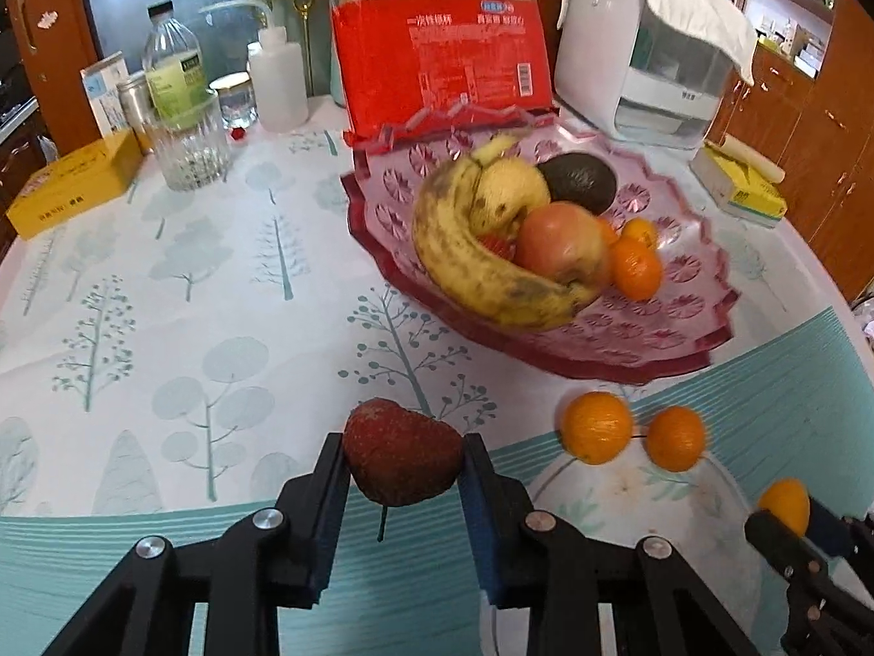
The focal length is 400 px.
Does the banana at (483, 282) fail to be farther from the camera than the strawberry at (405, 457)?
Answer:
No
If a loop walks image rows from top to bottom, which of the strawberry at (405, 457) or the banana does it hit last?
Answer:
The strawberry
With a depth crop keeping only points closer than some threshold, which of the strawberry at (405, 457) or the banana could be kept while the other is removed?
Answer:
The strawberry
